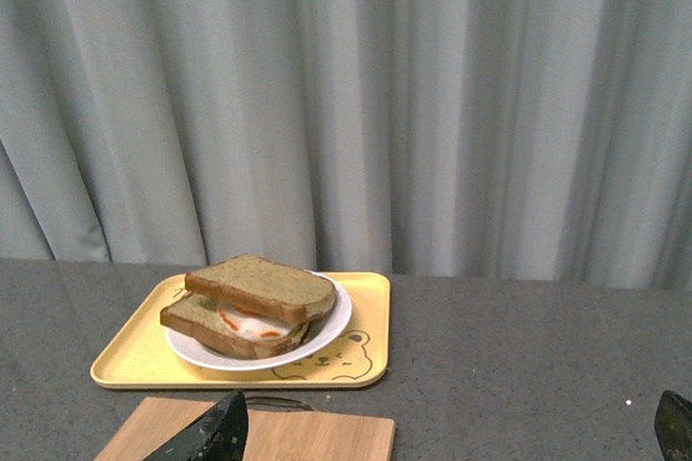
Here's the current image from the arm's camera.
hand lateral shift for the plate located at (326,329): left by 88 millimeters
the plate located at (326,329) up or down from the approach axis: down
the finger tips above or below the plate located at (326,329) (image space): below
